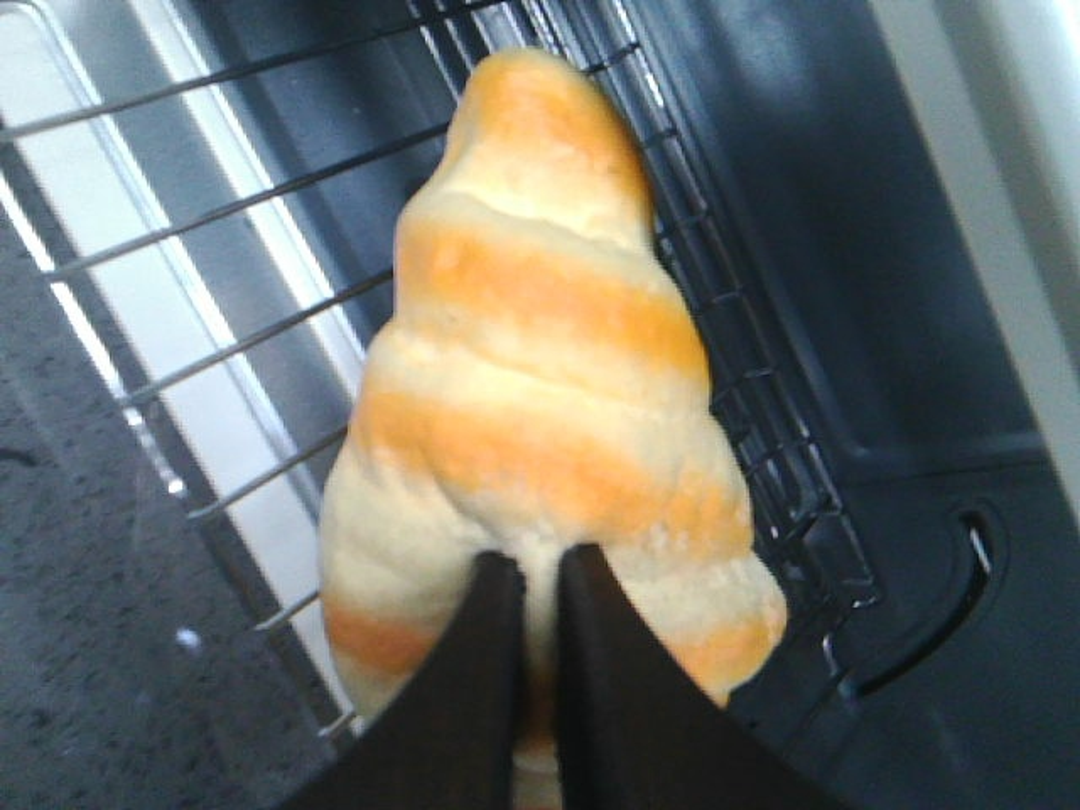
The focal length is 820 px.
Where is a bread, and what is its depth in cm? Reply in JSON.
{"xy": [530, 421], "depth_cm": 11.1}
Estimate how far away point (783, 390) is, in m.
0.318
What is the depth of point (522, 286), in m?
0.116
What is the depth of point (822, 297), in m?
0.310
